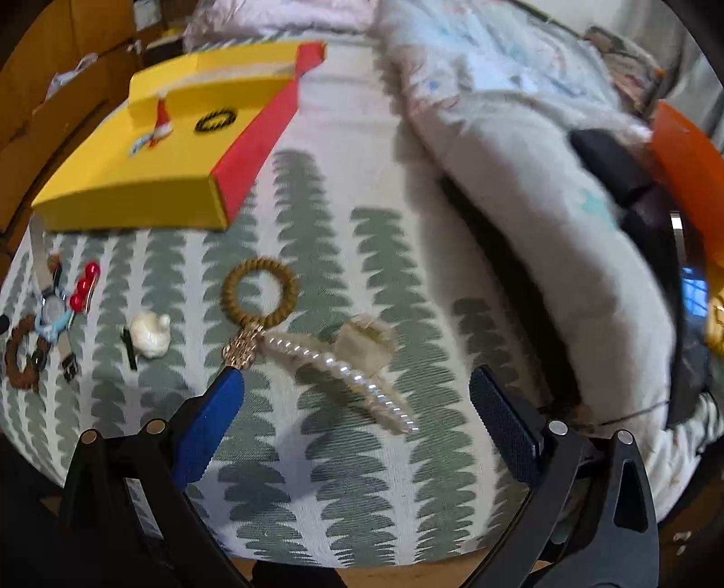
Depth difference? the surface at (346, 58) vs. the white flower clip at (152, 337).
Options: 61.8cm | 225.1cm | 118.0cm | 32.4cm
32.4cm
Judging by depth only, is the surface at (376, 143) nearer to the viewer than the surface at (416, 321)?
Options: Yes | No
No
Please tell me the depth of the surface at (478, 295) as seen from the camera.
Options: 42.3cm | 12.9cm | 23.4cm
23.4cm
Estimate the real-world distance between the white flower clip at (152, 337) and the surface at (478, 295).
Options: 56.2cm | 121.2cm | 26.0cm
26.0cm
